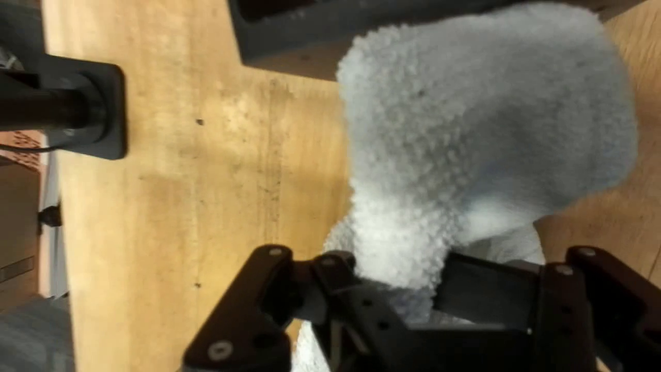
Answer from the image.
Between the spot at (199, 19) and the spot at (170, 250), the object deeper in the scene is the spot at (170, 250).
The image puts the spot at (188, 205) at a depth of 32 cm.
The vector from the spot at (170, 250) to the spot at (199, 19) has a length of 19 cm.
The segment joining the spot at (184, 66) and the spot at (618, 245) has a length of 31 cm.
